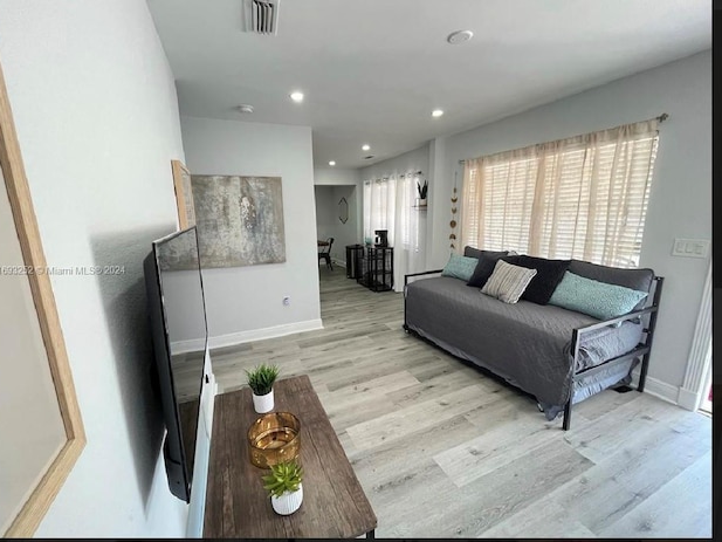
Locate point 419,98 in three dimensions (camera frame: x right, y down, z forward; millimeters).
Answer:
(521, -1538, 2706)

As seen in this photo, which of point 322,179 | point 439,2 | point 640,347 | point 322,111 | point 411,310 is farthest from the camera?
point 322,179

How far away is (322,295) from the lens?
17.8 feet

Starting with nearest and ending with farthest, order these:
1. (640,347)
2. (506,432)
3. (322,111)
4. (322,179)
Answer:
(506,432), (640,347), (322,111), (322,179)

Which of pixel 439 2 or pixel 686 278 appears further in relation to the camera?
pixel 686 278

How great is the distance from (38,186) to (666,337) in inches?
135

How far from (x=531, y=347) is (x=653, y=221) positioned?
1358 millimetres

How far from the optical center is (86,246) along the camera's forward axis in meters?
0.59

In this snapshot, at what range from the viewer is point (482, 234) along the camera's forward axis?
374 cm

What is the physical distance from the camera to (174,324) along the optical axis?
86 cm

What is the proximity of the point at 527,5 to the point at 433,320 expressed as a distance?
2.45 metres

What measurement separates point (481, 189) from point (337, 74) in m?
2.25

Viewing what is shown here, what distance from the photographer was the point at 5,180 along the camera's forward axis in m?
0.35

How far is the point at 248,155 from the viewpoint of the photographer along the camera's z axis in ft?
10.6

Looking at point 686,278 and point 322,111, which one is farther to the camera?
point 322,111

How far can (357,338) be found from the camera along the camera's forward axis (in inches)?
139

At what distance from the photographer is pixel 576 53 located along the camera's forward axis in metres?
2.00

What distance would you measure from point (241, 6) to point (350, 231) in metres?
6.22

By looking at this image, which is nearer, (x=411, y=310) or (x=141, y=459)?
(x=141, y=459)

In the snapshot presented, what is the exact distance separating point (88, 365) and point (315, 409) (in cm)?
102

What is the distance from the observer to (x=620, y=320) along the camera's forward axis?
83.4 inches

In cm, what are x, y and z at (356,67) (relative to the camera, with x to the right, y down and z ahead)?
(-3, -141, 209)

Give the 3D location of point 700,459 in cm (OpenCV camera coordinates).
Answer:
(193, 107, 175)
